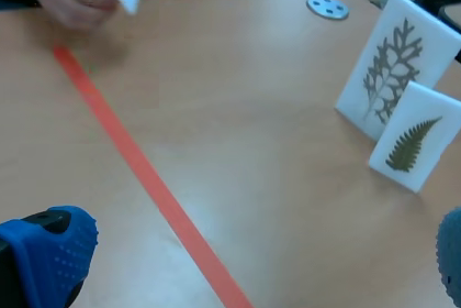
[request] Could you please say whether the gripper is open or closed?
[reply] It is open.
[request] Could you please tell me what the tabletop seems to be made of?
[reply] It seems to be made of wood, or a surface with a wood-like finish.
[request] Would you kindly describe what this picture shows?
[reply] Blue gripper fingers are held over a light brown tabletop with a red strip running across it, two white cards or tiles with leaf designs on the right, and part of a blurry hand at the top left.
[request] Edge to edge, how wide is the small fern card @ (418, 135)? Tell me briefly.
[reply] Just about 0.062 m.
